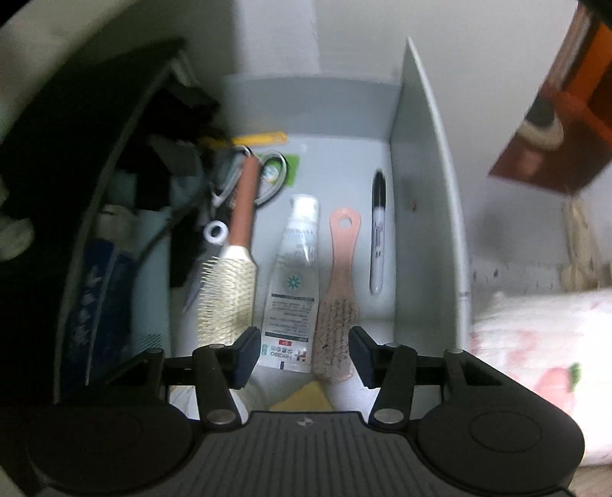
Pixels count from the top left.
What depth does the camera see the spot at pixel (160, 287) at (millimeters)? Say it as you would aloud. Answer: two hundred seventeen millimetres
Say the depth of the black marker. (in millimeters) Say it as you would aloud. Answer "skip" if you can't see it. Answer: two hundred forty-five millimetres
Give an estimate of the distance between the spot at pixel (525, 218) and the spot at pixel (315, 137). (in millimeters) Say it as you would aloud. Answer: four hundred sixty-one millimetres
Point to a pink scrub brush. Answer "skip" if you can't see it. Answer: (339, 306)
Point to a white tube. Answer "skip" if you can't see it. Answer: (295, 275)
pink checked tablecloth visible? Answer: no
